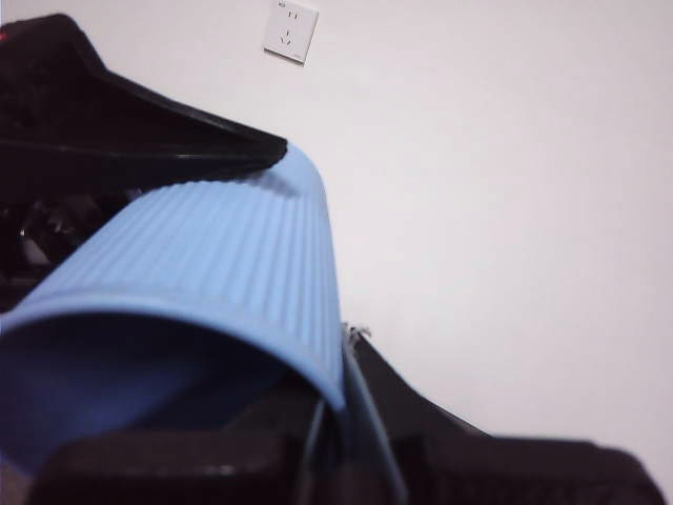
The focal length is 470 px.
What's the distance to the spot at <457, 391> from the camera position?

81.6 centimeters

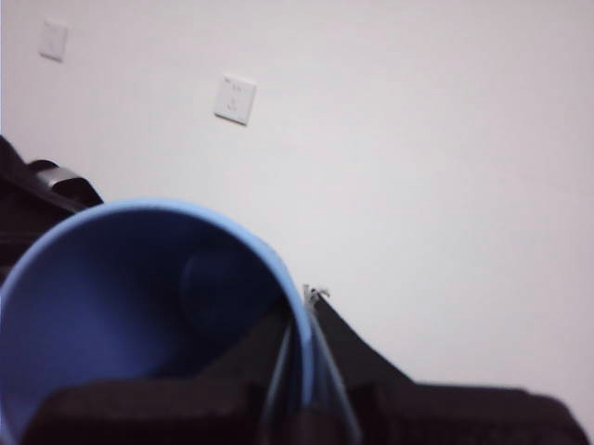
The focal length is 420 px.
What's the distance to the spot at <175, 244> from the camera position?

18.2 centimeters

